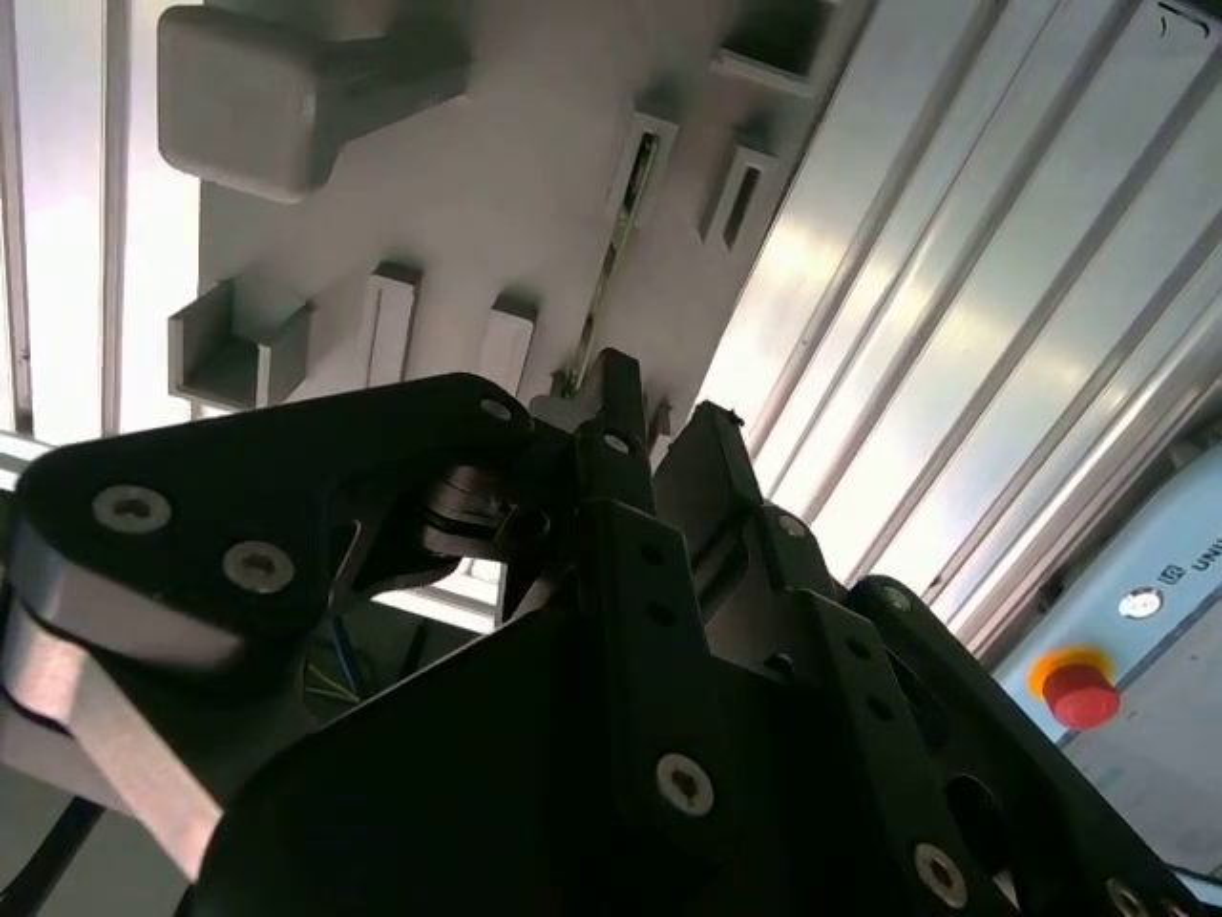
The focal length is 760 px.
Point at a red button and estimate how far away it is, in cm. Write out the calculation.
Pixel: (1079, 696)
Edge pixels: (1057, 668), (1101, 723)
Size in the image = sqrt((1101 - 1057)**2 + (723 - 668)**2) = 70 px
Actual size ~ 3.0 cm
Distance = focal length * actual size / size in the image = 760 * 3.0 / 70 = 32.6 cm
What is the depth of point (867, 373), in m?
0.315
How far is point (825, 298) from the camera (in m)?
0.299
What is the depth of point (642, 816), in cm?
6.0
